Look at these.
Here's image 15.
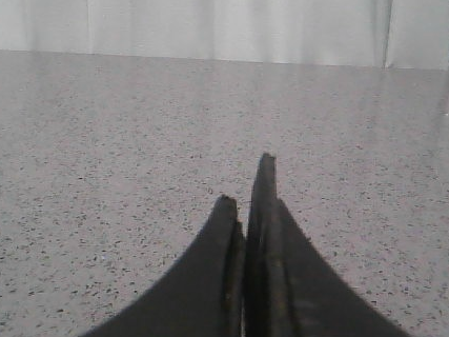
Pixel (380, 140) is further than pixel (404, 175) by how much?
Around 6.9 cm
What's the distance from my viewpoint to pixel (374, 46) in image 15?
Around 75.5 cm
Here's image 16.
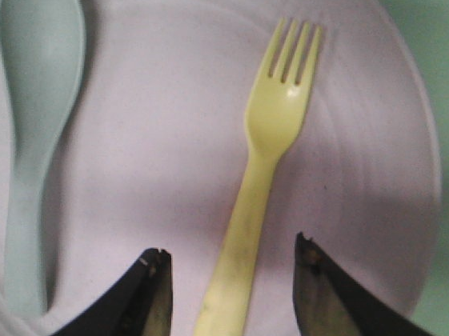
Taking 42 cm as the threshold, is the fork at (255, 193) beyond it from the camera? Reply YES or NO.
NO
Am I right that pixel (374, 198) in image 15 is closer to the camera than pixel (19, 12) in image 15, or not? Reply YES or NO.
YES
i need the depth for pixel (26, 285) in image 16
Around 17.5 cm
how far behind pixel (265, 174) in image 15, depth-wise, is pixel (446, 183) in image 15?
Around 26.8 cm
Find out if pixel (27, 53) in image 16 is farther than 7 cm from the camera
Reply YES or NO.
YES
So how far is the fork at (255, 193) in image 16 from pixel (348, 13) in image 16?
Around 8.8 cm
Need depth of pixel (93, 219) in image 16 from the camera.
Around 18.3 cm
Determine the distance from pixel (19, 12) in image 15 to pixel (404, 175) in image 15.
Around 60.0 cm
